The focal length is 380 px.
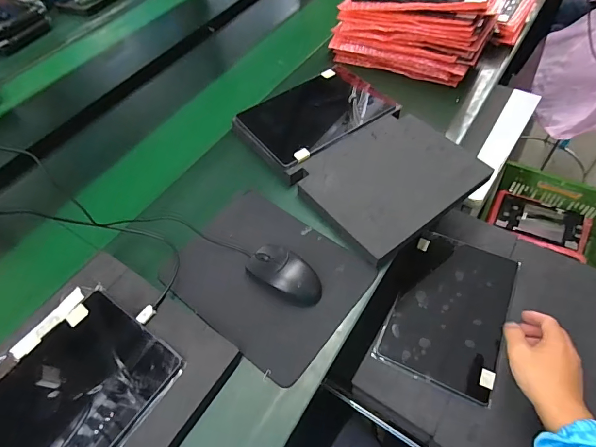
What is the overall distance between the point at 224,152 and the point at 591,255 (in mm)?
1143

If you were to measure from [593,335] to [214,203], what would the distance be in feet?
2.071

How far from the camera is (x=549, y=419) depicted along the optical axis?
41.5 cm

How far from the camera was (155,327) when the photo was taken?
1.595 ft

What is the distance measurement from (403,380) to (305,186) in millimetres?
325

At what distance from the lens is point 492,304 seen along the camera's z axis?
61.0 cm

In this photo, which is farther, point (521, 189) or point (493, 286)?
point (521, 189)

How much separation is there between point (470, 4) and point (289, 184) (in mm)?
433

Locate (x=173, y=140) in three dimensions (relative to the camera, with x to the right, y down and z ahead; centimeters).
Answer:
(-26.0, -17.4, 79.4)

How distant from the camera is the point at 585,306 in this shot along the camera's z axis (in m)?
0.608

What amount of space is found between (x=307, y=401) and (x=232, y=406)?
89mm

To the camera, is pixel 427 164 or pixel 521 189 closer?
pixel 427 164

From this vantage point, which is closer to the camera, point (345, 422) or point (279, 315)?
point (279, 315)

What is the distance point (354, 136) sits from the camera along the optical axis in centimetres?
66.1

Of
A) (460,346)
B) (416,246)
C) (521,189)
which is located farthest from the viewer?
(521,189)

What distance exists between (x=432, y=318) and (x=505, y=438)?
0.178 meters

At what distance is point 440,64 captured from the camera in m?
0.725

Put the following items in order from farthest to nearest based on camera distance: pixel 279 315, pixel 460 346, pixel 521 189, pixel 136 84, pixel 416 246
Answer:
1. pixel 521 189
2. pixel 136 84
3. pixel 416 246
4. pixel 460 346
5. pixel 279 315

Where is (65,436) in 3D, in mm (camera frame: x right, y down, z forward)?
(-467, 426, 763)

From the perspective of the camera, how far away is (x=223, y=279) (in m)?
0.534

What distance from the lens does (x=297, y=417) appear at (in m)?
0.441

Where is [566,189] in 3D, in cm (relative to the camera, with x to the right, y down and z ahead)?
(86.6, -10.9, 122.8)

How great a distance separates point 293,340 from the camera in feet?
1.598
